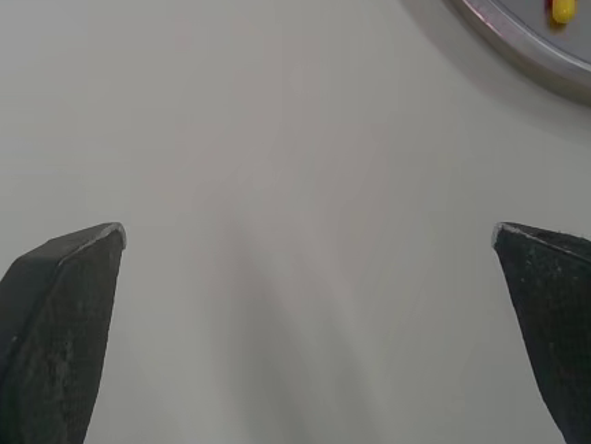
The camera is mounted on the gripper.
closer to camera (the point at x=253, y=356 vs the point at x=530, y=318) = point at x=530, y=318
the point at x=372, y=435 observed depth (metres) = 0.159
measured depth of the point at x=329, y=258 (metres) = 0.174
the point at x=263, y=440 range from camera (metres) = 0.161
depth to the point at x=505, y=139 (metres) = 0.182
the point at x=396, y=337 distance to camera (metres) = 0.166
